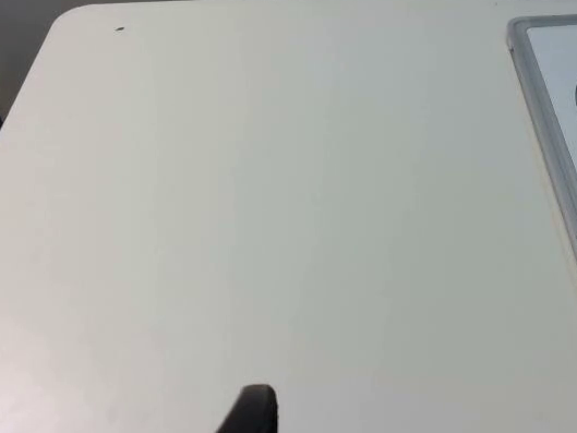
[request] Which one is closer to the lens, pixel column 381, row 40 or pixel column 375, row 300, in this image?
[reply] Pixel column 375, row 300 is nearer.
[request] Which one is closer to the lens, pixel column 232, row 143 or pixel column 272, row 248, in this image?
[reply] Pixel column 272, row 248 is nearer.
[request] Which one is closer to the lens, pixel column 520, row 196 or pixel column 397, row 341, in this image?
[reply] Pixel column 397, row 341 is nearer.
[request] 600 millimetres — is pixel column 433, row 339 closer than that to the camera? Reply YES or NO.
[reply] YES
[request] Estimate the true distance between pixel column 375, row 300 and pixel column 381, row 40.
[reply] Estimated: 321 millimetres.
